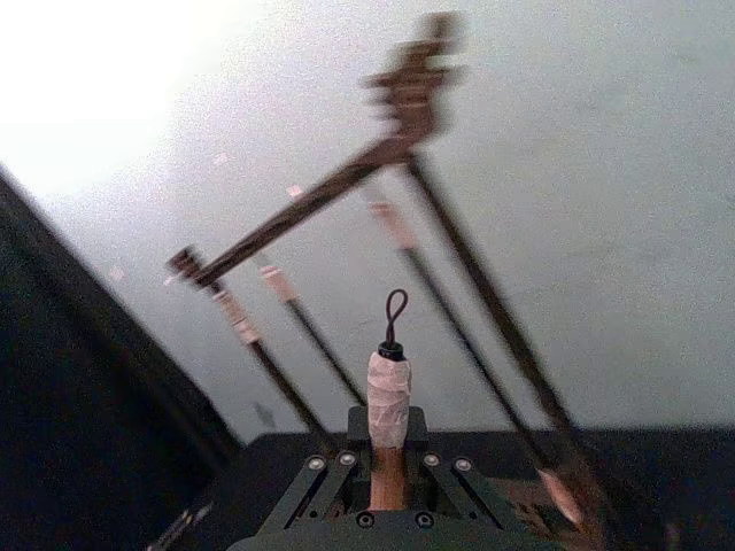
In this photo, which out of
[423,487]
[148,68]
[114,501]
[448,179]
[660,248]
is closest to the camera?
[423,487]

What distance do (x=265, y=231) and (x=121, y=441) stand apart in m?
0.873

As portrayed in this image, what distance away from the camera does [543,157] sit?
1.106 ft

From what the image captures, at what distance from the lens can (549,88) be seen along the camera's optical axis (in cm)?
31.0

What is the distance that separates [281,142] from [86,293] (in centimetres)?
73.2

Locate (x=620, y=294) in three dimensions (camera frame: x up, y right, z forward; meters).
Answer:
(-0.015, 0.206, 0.362)

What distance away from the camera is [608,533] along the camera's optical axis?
25.1 cm

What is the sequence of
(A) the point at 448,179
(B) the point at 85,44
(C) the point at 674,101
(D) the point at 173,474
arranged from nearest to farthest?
(C) the point at 674,101
(A) the point at 448,179
(B) the point at 85,44
(D) the point at 173,474

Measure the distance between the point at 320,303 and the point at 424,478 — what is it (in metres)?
0.471

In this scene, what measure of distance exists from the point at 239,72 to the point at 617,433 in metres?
0.513

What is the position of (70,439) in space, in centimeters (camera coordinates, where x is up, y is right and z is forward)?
(-32.6, -58.7, 89.3)

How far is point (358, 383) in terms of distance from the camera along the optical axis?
2.133 ft

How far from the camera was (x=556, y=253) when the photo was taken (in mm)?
373

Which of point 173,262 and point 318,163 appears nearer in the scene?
point 173,262

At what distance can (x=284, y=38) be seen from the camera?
407mm

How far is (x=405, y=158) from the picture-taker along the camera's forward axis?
0.711 ft

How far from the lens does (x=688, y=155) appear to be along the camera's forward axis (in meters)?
0.287

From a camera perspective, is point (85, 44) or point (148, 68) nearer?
point (148, 68)

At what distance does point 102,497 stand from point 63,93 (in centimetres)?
75.8

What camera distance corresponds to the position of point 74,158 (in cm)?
77.1

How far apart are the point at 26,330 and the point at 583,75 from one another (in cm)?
104.8

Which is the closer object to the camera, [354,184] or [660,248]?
[354,184]

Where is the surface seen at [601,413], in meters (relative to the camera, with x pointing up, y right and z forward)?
(-0.134, 0.230, 0.436)
